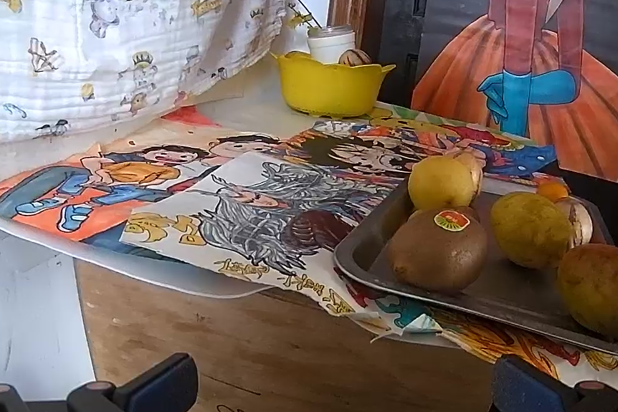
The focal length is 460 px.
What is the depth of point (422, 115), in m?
0.88
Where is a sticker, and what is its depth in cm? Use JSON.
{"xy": [450, 219], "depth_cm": 25.8}
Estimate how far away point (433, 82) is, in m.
1.09
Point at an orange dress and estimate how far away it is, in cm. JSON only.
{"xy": [588, 132], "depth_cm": 104.9}
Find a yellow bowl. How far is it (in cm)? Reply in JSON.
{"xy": [332, 90], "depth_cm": 72.8}
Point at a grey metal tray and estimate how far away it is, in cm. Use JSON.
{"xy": [536, 295], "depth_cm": 29.0}
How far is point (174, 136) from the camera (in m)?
0.54
